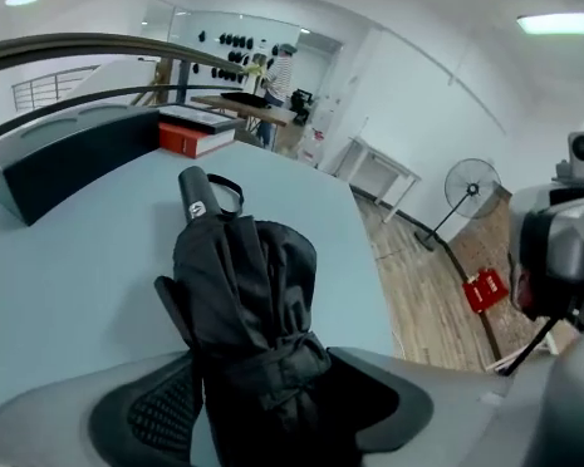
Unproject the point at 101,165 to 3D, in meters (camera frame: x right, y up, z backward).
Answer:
(-0.236, 0.098, -0.165)

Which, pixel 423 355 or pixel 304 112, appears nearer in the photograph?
pixel 423 355

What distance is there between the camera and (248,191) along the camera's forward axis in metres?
0.264

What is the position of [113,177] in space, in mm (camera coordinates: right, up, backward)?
(-226, 82, -180)

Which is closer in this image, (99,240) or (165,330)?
(165,330)

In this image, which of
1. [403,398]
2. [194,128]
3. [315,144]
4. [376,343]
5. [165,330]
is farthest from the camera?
[315,144]

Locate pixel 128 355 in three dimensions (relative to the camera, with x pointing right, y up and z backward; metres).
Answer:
(-0.098, -0.073, -0.074)

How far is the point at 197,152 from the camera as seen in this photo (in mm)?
283

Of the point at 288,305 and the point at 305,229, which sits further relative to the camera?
the point at 305,229

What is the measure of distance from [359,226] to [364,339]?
0.200m

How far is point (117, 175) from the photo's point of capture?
0.612 feet

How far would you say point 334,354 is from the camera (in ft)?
0.300

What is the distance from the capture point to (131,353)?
0.250 ft

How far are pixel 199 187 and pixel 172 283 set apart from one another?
0.096 m

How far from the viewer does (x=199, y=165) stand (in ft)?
0.892

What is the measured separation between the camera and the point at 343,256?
0.237 metres

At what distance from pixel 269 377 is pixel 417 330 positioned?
69.90 inches

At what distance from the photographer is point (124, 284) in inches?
4.12

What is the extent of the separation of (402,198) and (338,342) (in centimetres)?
263.2

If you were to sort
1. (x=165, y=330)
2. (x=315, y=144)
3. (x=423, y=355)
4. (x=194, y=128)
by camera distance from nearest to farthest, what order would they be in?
(x=165, y=330) < (x=194, y=128) < (x=423, y=355) < (x=315, y=144)

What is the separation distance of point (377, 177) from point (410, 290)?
5.680 ft

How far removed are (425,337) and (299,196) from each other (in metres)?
1.727

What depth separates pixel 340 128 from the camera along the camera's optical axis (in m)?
2.399
